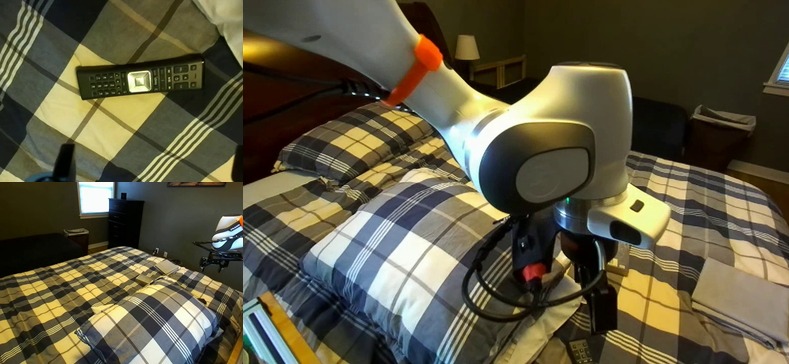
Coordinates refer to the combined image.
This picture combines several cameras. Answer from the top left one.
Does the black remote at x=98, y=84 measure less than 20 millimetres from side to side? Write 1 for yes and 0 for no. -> 0
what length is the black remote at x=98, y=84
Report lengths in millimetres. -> ~188 millimetres
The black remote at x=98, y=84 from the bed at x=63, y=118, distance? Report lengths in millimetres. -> ~91 millimetres
